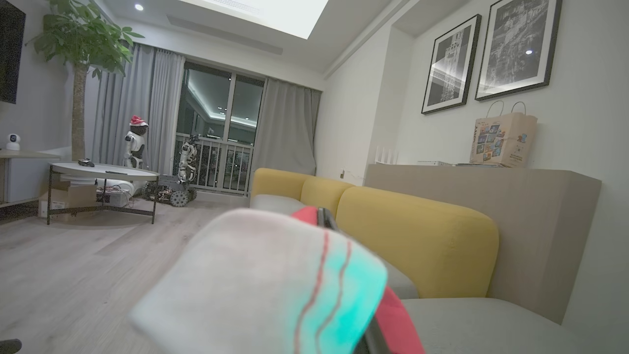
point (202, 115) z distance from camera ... 4.0 m
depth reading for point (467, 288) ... 1.0 m
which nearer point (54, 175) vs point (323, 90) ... point (54, 175)
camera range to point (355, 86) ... 2.9 m
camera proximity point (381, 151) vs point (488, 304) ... point (488, 304)
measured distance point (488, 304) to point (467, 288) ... 0.1 m
